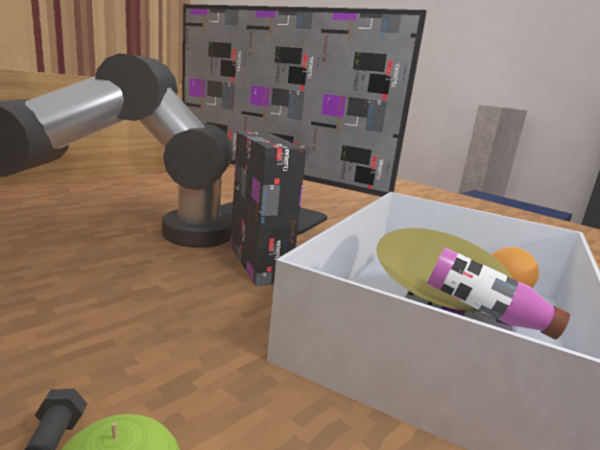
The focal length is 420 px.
**If I'm looking through this camera, how far away is pixel x=375, y=377 (inches)?**
15.3

**am i right that the bottle seen at x=496, y=295 is further from camera than pixel x=407, y=221**
No

**Compute the norm of the vector from the monitor seen at x=308, y=85 to the bottle seen at x=496, y=295. Report lengths in inches.**
22.1

**From where this photo was taken, how far away is the monitor seen at x=308, y=85 (inches)?**
32.3

**what is distance between the box seen at x=265, y=201 and pixel x=536, y=225
Report lengths in inches.**
16.8

**What is the depth value of pixel x=536, y=225 (inches)?**
25.6

**Does pixel x=478, y=400 appear closer to the camera than the box seen at x=265, y=201 in this picture?**
Yes

**Figure out the depth difference between pixel x=154, y=151 and the closer pixel x=570, y=307
Report lengths in inches.**
25.0

